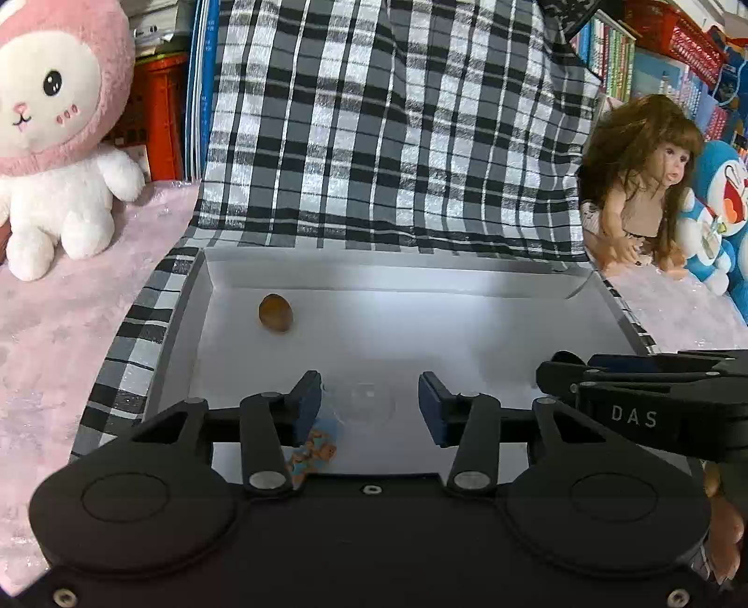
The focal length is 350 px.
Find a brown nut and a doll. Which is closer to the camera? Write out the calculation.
Brown nut: pixel (276, 314), depth ≈ 19.3 cm
Doll: pixel (641, 187), depth ≈ 31.6 cm
Comparison: 19.3 < 31.6
Closer to the camera: brown nut
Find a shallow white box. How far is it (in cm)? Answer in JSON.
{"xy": [468, 281], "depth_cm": 24.1}
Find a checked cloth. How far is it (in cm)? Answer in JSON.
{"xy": [398, 122], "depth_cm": 28.3}
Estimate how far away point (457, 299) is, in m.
0.24
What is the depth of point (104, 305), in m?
0.19
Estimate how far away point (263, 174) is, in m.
0.28
